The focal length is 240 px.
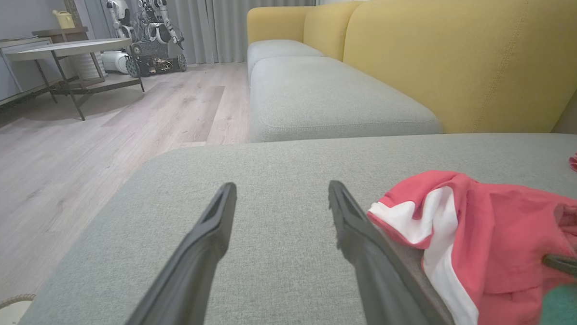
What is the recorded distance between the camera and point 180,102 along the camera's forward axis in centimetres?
190.8

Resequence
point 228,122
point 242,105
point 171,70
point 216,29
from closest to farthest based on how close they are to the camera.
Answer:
point 228,122
point 242,105
point 171,70
point 216,29

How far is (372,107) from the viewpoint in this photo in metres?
0.714

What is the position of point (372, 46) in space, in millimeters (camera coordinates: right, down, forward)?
(421, -585, 1201)

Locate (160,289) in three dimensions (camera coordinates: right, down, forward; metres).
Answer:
(-0.034, 0.033, 0.059)

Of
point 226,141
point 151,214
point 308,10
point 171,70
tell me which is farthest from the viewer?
point 171,70

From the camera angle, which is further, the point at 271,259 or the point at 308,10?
the point at 308,10

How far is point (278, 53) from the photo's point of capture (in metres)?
1.756

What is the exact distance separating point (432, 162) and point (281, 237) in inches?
11.35

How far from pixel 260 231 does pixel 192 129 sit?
1.343m

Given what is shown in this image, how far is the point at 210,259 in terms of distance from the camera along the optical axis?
75 mm

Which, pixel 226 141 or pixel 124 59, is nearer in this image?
pixel 226 141

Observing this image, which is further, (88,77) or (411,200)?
(88,77)

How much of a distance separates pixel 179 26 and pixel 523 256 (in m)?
4.013

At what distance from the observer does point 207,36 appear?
3351mm

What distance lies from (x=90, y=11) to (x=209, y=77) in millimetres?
2010

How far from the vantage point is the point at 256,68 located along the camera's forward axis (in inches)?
52.98

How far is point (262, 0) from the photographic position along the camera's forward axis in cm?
323.4

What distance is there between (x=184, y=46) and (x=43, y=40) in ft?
5.657

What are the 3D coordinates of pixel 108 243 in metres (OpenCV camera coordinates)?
(-0.219, 0.098, 0.271)

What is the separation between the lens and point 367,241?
7.1 cm

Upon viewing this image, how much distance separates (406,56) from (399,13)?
8.02 inches

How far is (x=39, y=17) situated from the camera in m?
2.181
